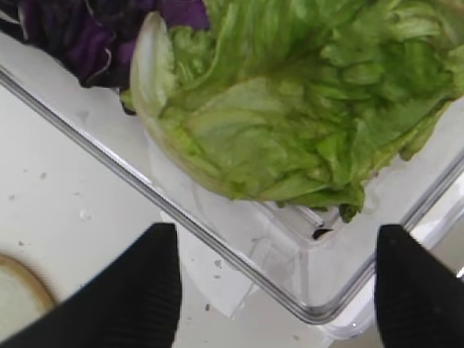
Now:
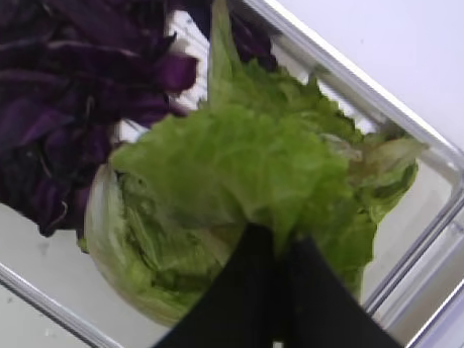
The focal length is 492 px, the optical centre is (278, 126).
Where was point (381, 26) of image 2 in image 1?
out of view
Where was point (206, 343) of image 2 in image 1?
on the gripper
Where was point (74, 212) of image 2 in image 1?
[117, 66]
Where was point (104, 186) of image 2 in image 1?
[153, 36]
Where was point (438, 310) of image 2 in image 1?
out of view
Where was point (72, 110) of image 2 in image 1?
out of view
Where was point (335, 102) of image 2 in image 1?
out of view
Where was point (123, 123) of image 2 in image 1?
out of view
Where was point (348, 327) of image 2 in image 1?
on the gripper
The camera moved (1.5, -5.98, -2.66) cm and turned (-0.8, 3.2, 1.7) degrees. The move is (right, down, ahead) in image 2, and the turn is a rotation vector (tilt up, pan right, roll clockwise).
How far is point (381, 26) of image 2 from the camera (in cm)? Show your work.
Match in image 1: out of view, so can't triangulate
Depth ≈ 21.6 cm
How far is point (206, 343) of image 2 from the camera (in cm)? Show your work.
Match in image 1: it moves with the camera, so can't triangulate
Depth ≈ 7.0 cm
